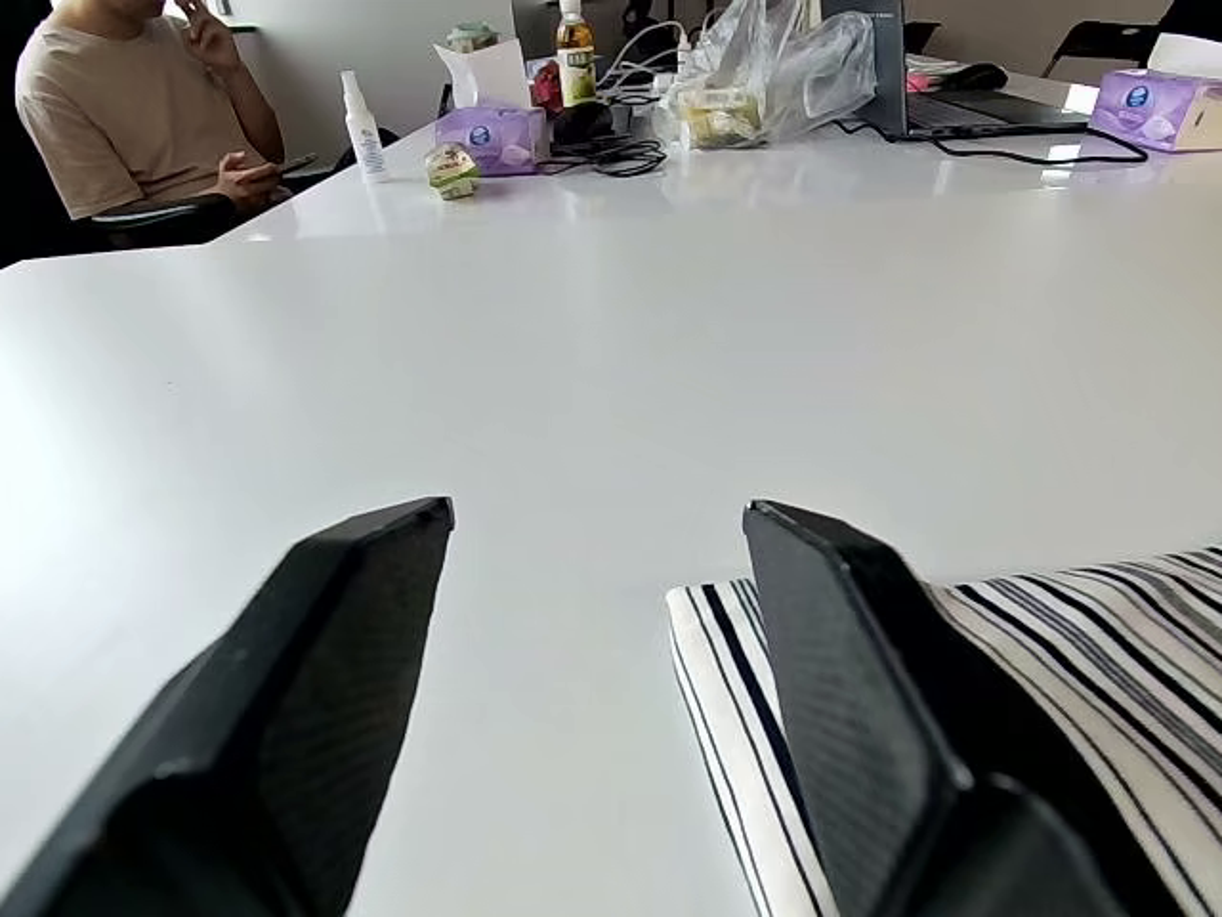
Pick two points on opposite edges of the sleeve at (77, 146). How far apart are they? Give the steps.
True span ≈ 10.3 cm
Opposite edges: (47, 162), (103, 134)
Apparent span = √((103 - 47)² + (162 - 134)²) = 63 px
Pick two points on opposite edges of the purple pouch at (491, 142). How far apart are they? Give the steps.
True span ≈ 12.0 cm
Opposite edges: (438, 142), (543, 142)
Apparent span = 543 - 438 = 105 px
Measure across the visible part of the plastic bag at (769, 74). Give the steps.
True span ≈ 23.8 cm
Opposite edges: (678, 74), (873, 74)
Apparent span = 873 - 678 = 195 px
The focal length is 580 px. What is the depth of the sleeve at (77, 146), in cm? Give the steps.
Depth = focal length × true span / apparent span = 580 × 10.3 / 63 = 94.8 cm
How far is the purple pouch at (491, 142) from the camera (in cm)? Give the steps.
Depth = focal length × true span / apparent span = 580 × 12.0 / 105 = 66.3 cm
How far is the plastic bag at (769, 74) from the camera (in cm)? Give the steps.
Depth = focal length × true span / apparent span = 580 × 23.8 / 195 = 70.8 cm
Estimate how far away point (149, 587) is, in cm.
20.7
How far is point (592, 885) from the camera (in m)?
0.124
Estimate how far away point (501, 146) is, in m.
0.665
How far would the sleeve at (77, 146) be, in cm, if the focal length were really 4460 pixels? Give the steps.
Depth = focal length × true span / apparent span = 4460 × 10.3 / 63 = 729.2 cm
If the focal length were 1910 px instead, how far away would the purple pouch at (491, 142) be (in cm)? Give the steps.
Depth = focal length × true span / apparent span = 1910 × 12.0 / 105 = 218.3 cm
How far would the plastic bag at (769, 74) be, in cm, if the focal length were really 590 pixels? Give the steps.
Depth = focal length × true span / apparent span = 590 × 23.8 / 195 = 72.0 cm
